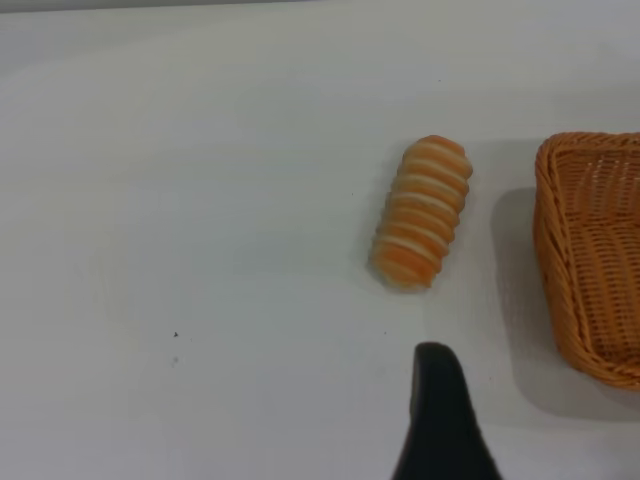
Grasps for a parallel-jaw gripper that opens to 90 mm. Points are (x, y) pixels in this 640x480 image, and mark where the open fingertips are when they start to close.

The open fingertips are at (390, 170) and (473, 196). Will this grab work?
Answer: Yes

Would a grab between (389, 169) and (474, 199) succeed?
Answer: Yes

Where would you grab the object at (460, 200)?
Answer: [[374, 198], [469, 229]]

